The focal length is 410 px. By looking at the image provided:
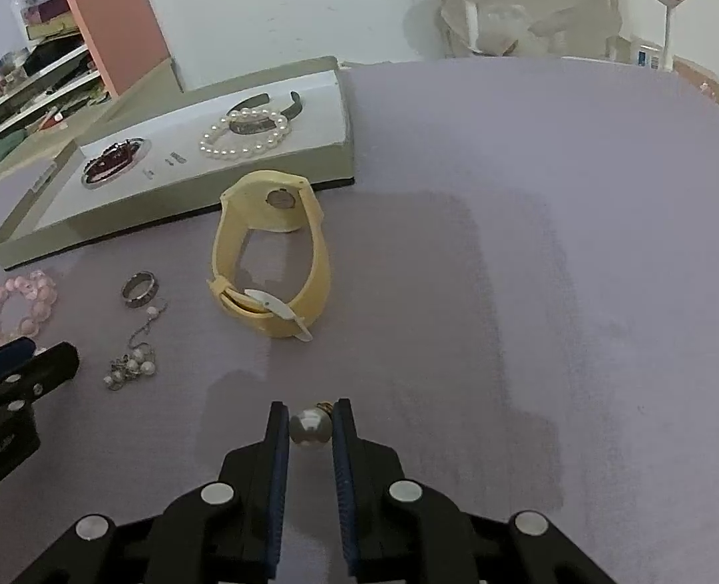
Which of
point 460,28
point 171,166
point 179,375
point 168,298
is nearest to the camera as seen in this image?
point 179,375

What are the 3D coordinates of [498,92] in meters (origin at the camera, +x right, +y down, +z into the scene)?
(0.120, -0.165, 0.301)

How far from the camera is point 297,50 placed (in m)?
0.751

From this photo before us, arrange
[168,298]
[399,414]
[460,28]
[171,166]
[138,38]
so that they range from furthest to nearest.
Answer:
[138,38] > [460,28] > [171,166] > [168,298] > [399,414]

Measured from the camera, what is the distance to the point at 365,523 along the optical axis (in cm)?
6.8

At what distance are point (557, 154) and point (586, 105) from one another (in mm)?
104

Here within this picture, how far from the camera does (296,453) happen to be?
132 mm

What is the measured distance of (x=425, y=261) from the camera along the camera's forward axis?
185 mm

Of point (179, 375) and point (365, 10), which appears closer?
point (179, 375)

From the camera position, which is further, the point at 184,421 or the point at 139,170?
the point at 139,170

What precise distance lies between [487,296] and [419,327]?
3.3 cm

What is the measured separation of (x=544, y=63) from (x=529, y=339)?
0.352 m

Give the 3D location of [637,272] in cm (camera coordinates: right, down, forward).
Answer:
(13.5, -1.1, 16.5)

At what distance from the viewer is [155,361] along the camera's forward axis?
0.166 meters

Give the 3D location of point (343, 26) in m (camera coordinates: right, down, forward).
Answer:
(-0.017, -0.542, 0.712)

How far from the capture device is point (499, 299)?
0.543ft

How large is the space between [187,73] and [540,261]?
88.6 cm

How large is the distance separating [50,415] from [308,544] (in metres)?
0.142

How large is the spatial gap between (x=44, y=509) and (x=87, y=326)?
103 millimetres

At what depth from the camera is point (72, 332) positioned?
186mm

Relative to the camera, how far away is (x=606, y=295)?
15.9 centimetres

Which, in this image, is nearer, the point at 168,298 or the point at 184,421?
the point at 184,421

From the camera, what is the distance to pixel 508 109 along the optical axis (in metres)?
0.279
